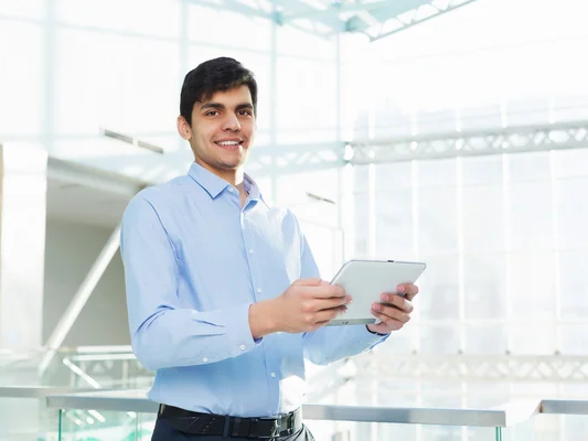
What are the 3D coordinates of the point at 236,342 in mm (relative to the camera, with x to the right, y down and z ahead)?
(-132, 280, 1880)

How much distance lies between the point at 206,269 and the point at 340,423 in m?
1.52

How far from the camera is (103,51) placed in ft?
41.2

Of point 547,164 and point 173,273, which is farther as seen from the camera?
point 547,164

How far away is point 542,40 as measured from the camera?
2048cm

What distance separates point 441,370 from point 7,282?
528 inches

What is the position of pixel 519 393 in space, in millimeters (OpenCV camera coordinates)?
(5475, 4200, 19784)

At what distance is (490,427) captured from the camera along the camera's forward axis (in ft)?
10.2

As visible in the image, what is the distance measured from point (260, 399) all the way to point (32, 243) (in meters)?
9.43

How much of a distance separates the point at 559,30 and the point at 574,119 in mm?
2288

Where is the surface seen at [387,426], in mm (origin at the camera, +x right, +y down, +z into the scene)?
(374, 821, 3251)

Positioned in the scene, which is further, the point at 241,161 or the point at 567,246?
the point at 567,246

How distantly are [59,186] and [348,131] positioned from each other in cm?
1107

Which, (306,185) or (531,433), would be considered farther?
(306,185)

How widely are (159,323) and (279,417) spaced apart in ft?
1.52

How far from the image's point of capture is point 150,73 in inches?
543

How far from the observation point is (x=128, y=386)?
11879 millimetres

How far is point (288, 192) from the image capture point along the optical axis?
1913 cm

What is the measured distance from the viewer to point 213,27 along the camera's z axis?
1609 cm

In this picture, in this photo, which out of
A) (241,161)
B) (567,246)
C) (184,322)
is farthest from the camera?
(567,246)

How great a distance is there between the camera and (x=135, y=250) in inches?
81.2

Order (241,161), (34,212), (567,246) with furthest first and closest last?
(567,246) > (34,212) > (241,161)

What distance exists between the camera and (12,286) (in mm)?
10545
